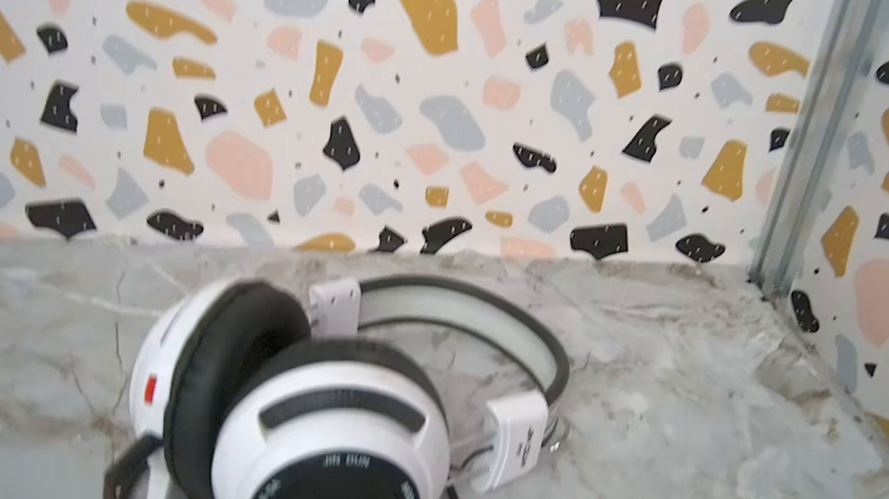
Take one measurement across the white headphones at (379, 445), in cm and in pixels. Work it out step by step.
Real span: about 18.1 cm
Edge pixels: (129, 392), (518, 475)
Span in the image = sqrt((518 - 129)^2 + (475 - 392)^2) = 398 px
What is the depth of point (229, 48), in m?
0.455
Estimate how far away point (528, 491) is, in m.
0.303
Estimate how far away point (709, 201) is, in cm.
53.1
